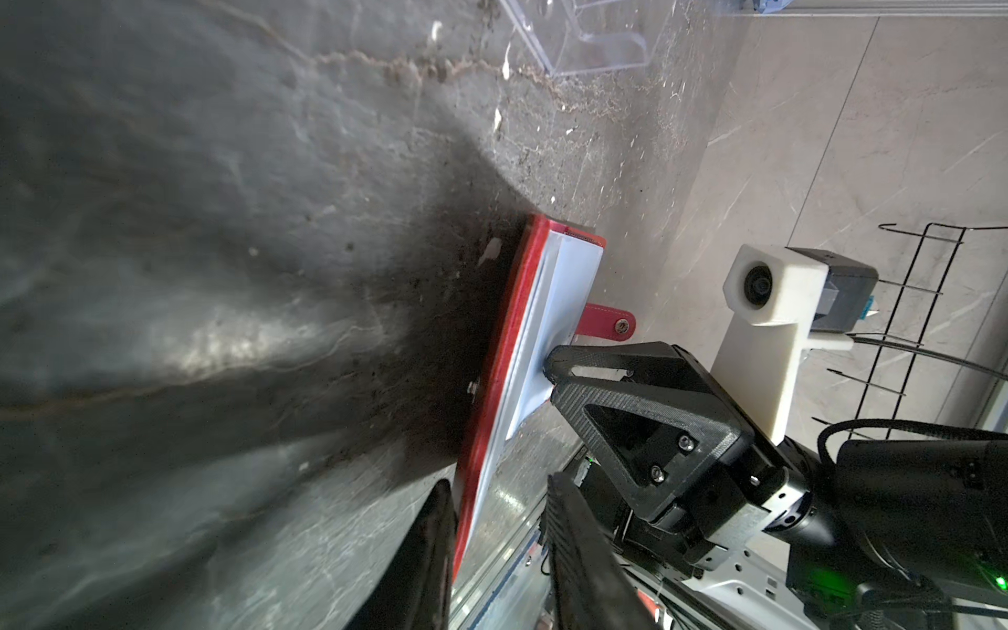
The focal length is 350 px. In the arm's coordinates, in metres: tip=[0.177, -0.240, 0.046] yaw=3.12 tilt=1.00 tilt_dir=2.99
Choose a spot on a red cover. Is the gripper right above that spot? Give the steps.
Red cover: at (507, 338)
Going straight down, the gripper lands at: (400, 436)
Gap right in the image: about 0.036 m
Gap up in the image: about 0.020 m
Image right, in the arm's axes = (cos(yaw), sin(yaw)) = (cos(3.12), sin(3.12)) = (-1.000, 0.022)
Image up, in the arm's axes = (-sin(yaw), cos(yaw)) = (-0.022, -1.000)
Move = gap right * image right + gap up * image up = 0.036 * (-1.000, 0.022) + 0.020 * (-0.022, -1.000) = (-0.036, -0.019) m
Goal = tip + move = (0.177, -0.240) + (-0.036, -0.019) = (0.141, -0.259) m
Length of the move = sqrt((-0.036)^2 + (-0.019)^2) = 0.041 m
Lined up (within 0.02 m)? 0.041 >= 0.02, so no
